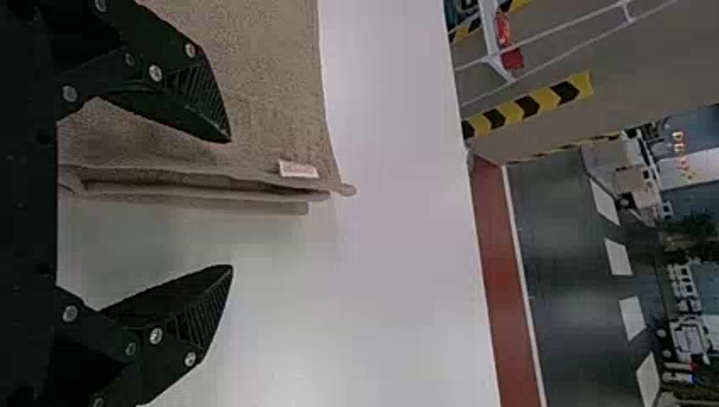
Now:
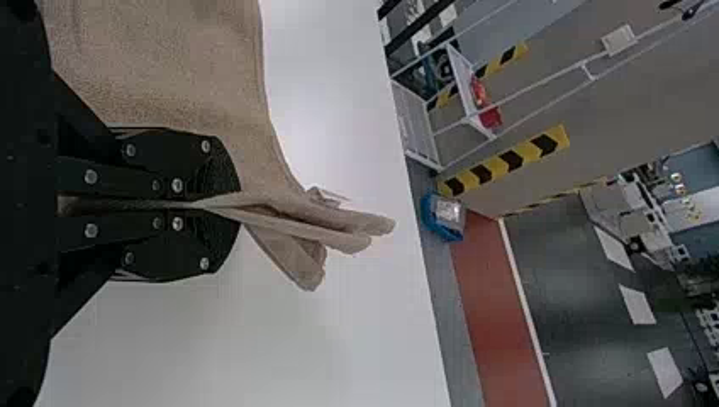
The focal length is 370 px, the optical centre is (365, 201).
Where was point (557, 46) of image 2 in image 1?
out of view
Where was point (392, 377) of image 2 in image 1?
[448, 324]
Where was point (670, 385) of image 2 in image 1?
[634, 330]
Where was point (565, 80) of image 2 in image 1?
[598, 22]
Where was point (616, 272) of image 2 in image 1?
[603, 225]
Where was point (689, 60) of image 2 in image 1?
out of view
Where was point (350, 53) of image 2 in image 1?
out of view
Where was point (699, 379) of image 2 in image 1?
[660, 325]
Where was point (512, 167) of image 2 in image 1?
[528, 113]
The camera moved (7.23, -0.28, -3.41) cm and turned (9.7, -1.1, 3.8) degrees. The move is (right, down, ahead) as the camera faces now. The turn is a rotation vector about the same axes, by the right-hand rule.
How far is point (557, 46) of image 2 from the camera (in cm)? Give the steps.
In image 1: out of view, so can't triangulate
Depth by eye ≈ 200.2 cm
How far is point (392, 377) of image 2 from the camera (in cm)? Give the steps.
In image 1: (448, 324)
Lens distortion: small
Without the rotation = (448, 324) rotated by (-9.7, 1.1, -3.8) degrees = (473, 393)
Shift in x = 473 − 392 = 81 px
Pixels from centre = 473 − 365 = 108 px
Depth = (focal length × move right − pixels from centre × move ahead) / shift = (370 × 7.23 − 108 × (-3.41)) / 81 = (2675.1 − (-368.28)) / 81 = 3043.38 / 81 = 37.6 cm
